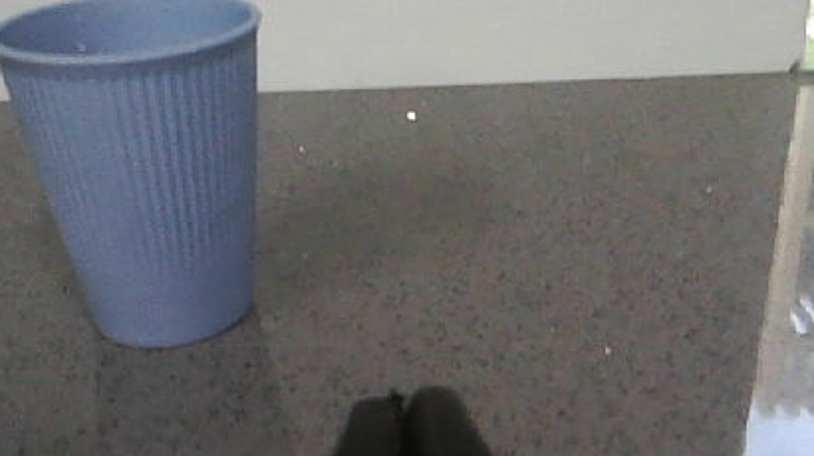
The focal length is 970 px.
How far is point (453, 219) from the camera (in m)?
0.41
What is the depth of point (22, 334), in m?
0.34
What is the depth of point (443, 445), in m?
0.09
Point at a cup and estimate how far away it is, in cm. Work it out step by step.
Pixel: (132, 88)
Endpoints: (38, 169), (255, 169)
Size in the image = 255 - 38 = 217 px
Real size ≈ 6.4 cm
Depth = focal length × real size / size in the image = 970 × 6.4 / 217 = 28.6 cm
